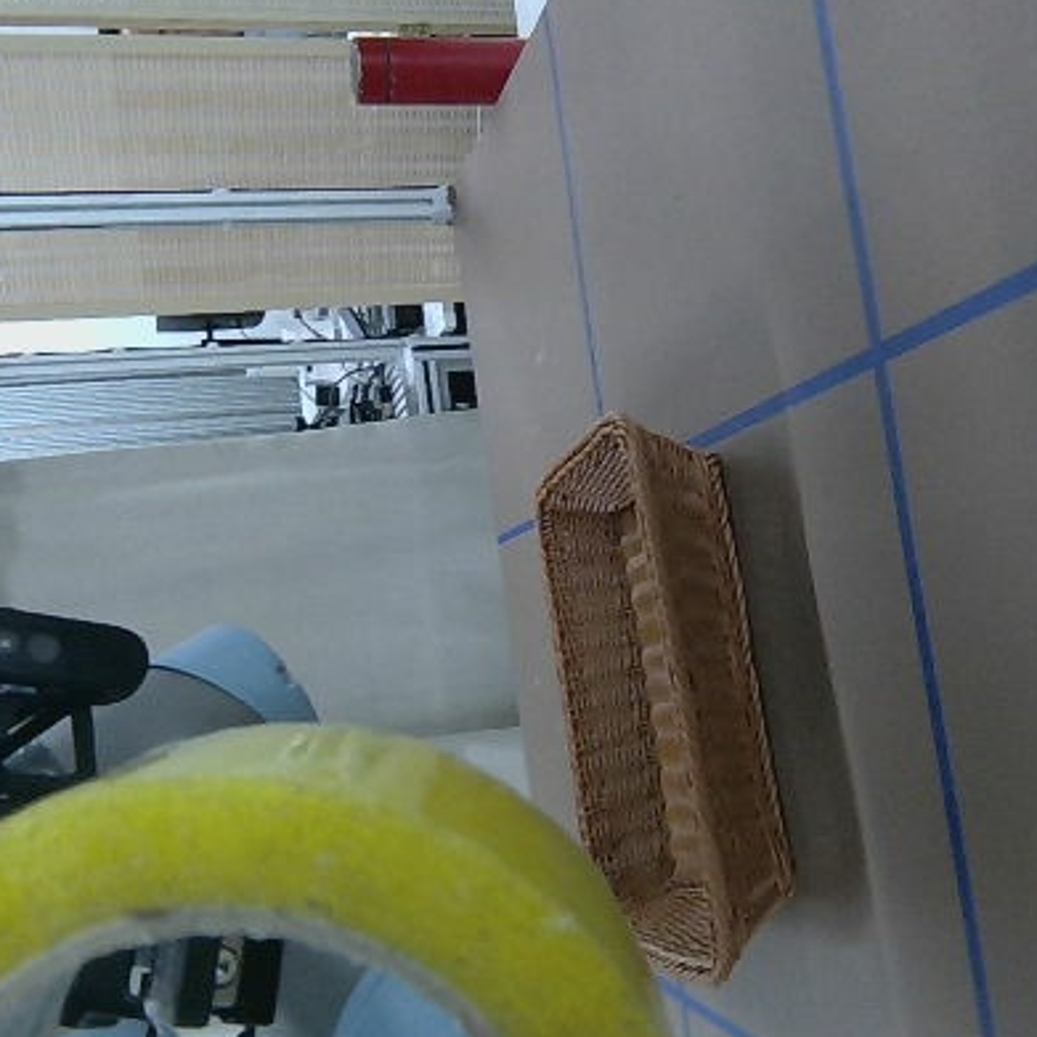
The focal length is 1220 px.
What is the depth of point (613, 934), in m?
0.118
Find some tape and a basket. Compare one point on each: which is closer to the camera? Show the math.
Tape: pixel (356, 842), depth ≈ 11.1 cm
Basket: pixel (659, 762), depth ≈ 88.0 cm
Comparison: 11.1 < 88.0
Closer to the camera: tape
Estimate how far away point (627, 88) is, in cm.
84.6
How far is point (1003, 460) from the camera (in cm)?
50.2
